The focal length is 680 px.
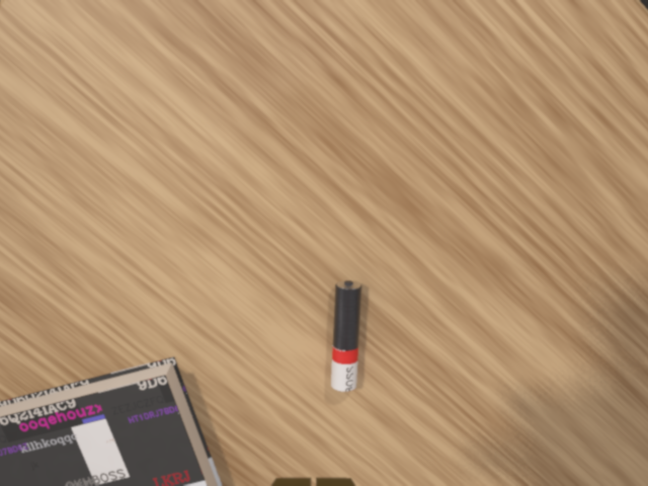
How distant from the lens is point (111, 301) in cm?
27.5

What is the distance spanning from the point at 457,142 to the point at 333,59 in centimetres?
5.5

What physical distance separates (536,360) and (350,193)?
10.4 cm

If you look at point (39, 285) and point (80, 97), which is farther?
point (39, 285)

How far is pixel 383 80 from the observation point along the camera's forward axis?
0.822 ft

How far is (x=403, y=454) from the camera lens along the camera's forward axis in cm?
29.4

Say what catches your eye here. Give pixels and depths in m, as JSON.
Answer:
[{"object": "battery", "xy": [345, 335], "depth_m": 0.268}]

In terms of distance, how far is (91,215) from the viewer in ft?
0.87

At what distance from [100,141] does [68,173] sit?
18 mm

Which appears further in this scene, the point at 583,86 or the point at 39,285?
the point at 39,285

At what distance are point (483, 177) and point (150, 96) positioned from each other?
12.9cm

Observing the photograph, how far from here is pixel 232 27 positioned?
246 mm

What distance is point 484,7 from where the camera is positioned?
9.58 inches

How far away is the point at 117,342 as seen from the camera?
280 mm

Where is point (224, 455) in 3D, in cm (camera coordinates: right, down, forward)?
(-4.3, 9.2, 29.5)

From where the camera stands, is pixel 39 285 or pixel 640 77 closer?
pixel 640 77

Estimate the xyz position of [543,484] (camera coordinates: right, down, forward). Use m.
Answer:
(0.096, 0.106, 0.298)

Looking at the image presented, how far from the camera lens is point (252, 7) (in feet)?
0.80
